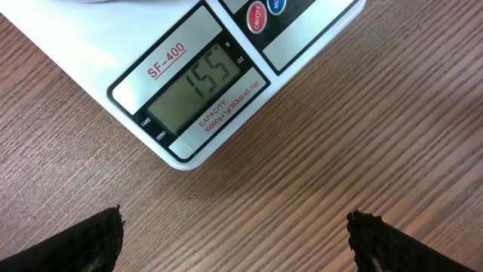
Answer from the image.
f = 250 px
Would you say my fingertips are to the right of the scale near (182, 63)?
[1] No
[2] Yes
[2]

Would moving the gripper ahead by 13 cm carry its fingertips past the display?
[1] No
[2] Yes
[2]

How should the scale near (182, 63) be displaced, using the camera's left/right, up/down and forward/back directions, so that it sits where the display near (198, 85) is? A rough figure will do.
1 cm to the right / 1 cm down / 0 cm forward

